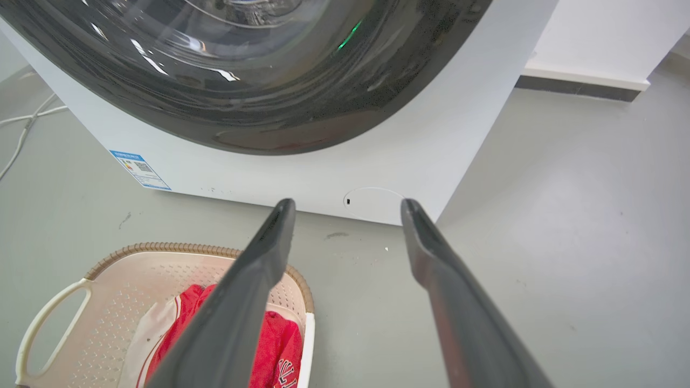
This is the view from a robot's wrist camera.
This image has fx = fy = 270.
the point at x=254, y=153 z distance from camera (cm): 34.2
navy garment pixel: No navy garment in this image
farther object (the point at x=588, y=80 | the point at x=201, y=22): point at x=588, y=80
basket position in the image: x=123, y=269
